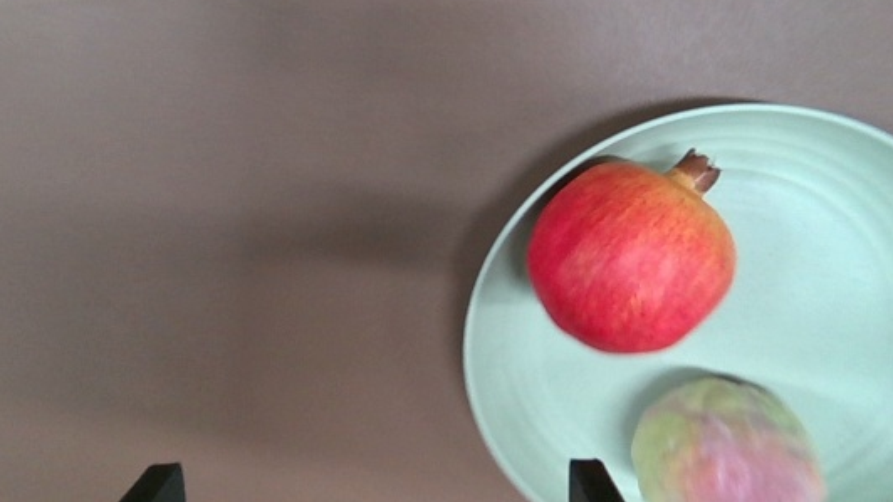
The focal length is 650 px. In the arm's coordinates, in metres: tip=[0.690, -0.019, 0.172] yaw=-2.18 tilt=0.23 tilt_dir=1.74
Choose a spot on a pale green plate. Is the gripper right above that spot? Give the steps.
Pale green plate: at (836, 316)
Where the gripper would land: (450, 267)
Error right in the image ≈ 0.176 m
Error up in the image ≈ -0.013 m
Image right, in the arm's axes = (cos(yaw), sin(yaw)) = (cos(-2.18), sin(-2.18)) = (-0.572, -0.820)
Image up, in the arm's axes = (-sin(yaw), cos(yaw)) = (0.820, -0.572)
Move = error right × image right + error up × image up = 0.176 × (-0.572, -0.820) + (-0.013) × (0.820, -0.572) = (-0.111, -0.137) m
Target = tip + move = (0.690, -0.019) + (-0.111, -0.137) = (0.579, -0.156) m
Distance to move = √((-0.111)² + (-0.137)²) = 0.176 m
Lined up (within 0.02 m)? 0.176 ≥ 0.02, so no
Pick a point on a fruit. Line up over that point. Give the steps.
Fruit: at (630, 254)
Where the gripper would land: (450, 267)
Error right in the image ≈ 0.074 m
Error up in the image ≈ 0.031 m
Image right, in the arm's axes = (cos(yaw), sin(yaw)) = (cos(-2.18), sin(-2.18)) = (-0.572, -0.820)
Image up, in the arm's axes = (-sin(yaw), cos(yaw)) = (0.820, -0.572)
Move = error right × image right + error up × image up = 0.074 × (-0.572, -0.820) + 0.031 × (0.820, -0.572) = (-0.017, -0.078) m
Target = tip + move = (0.690, -0.019) + (-0.017, -0.078) = (0.673, -0.097) m
Distance to move = √((-0.017)² + (-0.078)²) = 0.080 m
Lined up before moving (within 0.02 m)? 0.080 ≥ 0.02, so no
